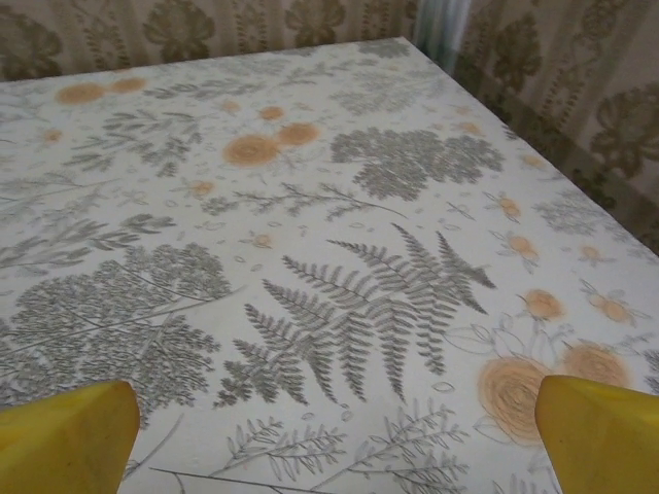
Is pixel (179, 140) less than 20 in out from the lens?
Yes.

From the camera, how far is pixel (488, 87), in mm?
435

